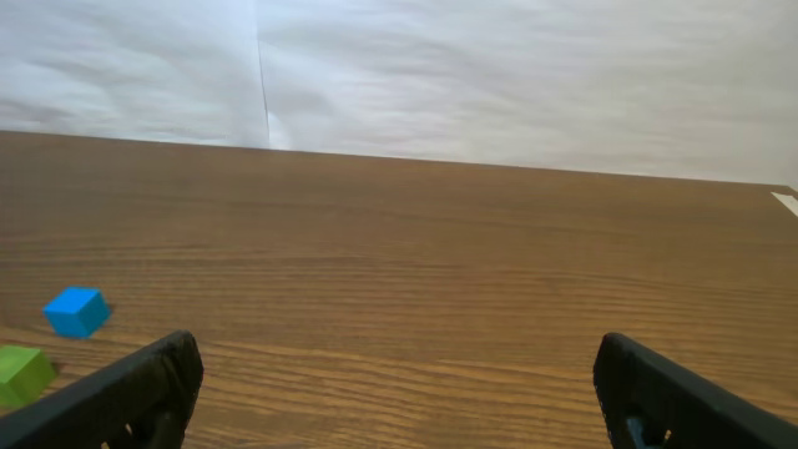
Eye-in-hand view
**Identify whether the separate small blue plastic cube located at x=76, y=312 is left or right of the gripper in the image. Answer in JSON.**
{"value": "left"}

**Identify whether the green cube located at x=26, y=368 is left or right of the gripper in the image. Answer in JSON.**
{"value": "left"}

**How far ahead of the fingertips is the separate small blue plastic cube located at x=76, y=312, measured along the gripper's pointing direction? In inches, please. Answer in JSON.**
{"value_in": 6.2}

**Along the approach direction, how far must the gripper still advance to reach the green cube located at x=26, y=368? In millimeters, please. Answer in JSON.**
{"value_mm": 107}

